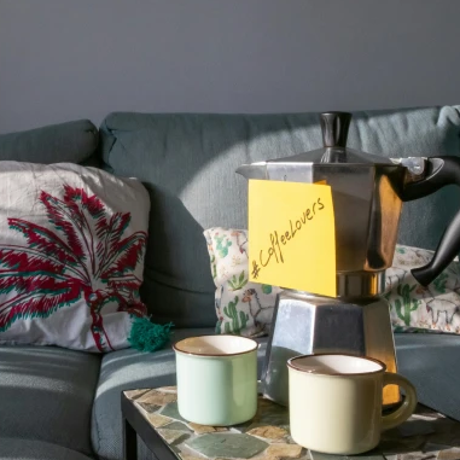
Is the point at (255,99) further away from the camera than the moka pot near (360,248)? Return JSON.
Answer:
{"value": true}
From where this photo was taken, how far away is the yellow sticky note near (291,236)? Report lengths in cm. Return JSON.
Answer:
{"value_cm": 101.5}
How far do you reckon the floral patterned pillow near (400,293) is from the moka pot near (360,248)? Report lengths in cm. Return JSON.
Answer:
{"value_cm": 72.1}
what's the real distance the yellow sticky note near (291,236) to the cream ceramic mug near (342,402)
Report lengths in cm. Return JSON.
Answer:
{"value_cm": 17.4}
The cream ceramic mug near (342,402) is how far from the camera? Report lengths in cm. Return JSON.
Answer:
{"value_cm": 90.8}
Could you estimate how far the floral patterned pillow near (400,293) is from the camera? Report lengths in cm. Return JSON.
Answer:
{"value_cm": 169.0}
